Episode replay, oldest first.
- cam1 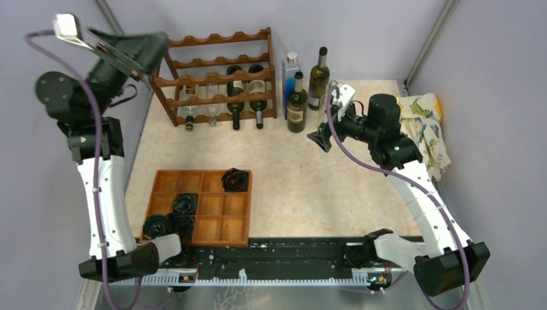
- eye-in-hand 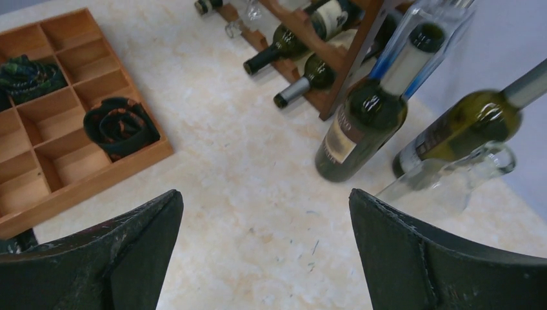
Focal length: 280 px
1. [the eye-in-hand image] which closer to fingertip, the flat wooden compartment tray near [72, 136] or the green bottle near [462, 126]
It's the green bottle that's closer.
